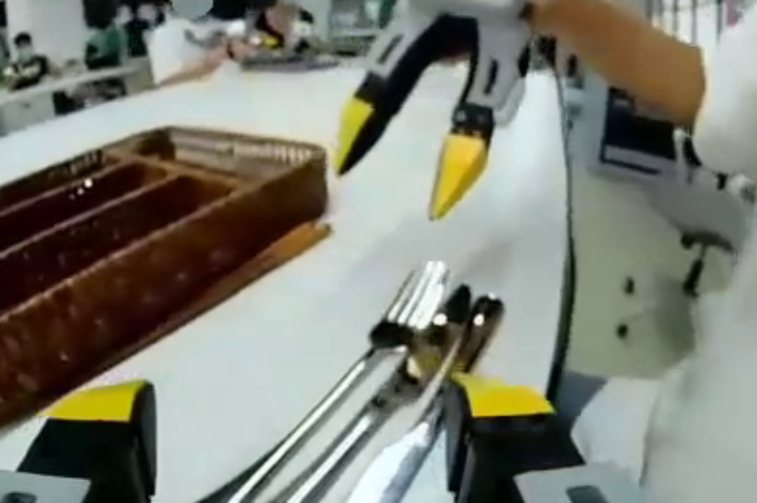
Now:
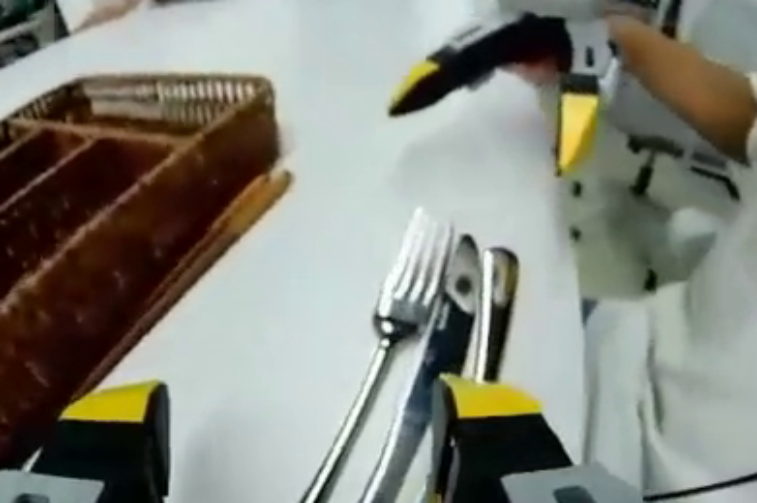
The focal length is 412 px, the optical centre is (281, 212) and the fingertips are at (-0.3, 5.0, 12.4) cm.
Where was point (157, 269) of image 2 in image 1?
[210, 276]
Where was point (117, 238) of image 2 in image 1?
[183, 245]
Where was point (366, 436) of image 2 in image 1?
[331, 424]
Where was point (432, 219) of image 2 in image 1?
[438, 269]
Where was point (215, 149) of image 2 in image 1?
[272, 195]
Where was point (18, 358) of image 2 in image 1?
[91, 314]
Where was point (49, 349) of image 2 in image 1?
[114, 315]
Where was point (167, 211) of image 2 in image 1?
[226, 234]
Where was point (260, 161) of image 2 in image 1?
[308, 212]
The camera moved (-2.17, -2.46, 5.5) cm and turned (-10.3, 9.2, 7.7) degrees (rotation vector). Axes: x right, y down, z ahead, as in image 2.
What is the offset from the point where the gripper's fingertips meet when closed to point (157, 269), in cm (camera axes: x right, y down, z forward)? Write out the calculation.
In image 1: (210, 276)
Lens distortion: small
Without the rotation = (210, 276) rotated by (10.3, -9.2, -7.7) degrees = (145, 216)
Disparity in y = 216 − 269 = -53 px
Pixels from centre = 216 − 212 = 4 px
Depth = (focal length × move down − pixels from centre × move ahead) ÷ disparity = (412 × (-2.46) − 4 × 5.5) ÷ (-53) = (-1013.52 − 22) ÷ (-53) = -1035.52 ÷ (-53) = 19.5 cm
Right of the camera ≈ -6.1 cm
Down from the camera ≈ 2.8 cm
From the fingertips = (right, down, depth) − fingertips = (-6.1, 2.8, 19.5) − (-0.3, 5.0, 12.4) = (-5.8, -2.2, 7.1) cm
Between the fingers? no
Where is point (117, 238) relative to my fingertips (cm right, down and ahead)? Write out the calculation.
In image 1: (183, 245)
Lens distortion: small
Without the rotation = (183, 245) rotated by (10.3, -9.2, -7.7) degrees = (110, 189)
Disparity in y = 189 − 238 = -49 px
Pixels from centre = 189 − 212 = -23 px
Depth = (focal length × move down − pixels from centre × move ahead) ÷ disparity = (412 × (-2.46) − (-23) × 5.5) ÷ (-49) = (-1013.52 − (-126.5)) ÷ (-49) = -887.02 ÷ (-49) = 18.1 cm
Right of the camera ≈ -7.6 cm
Down from the camera ≈ 1.2 cm
From the fingertips = (right, down, depth) − fingertips = (-7.6, 1.2, 18.1) − (-0.3, 5.0, 12.4) = (-7.3, -3.8, 5.7) cm
Between the fingers? no
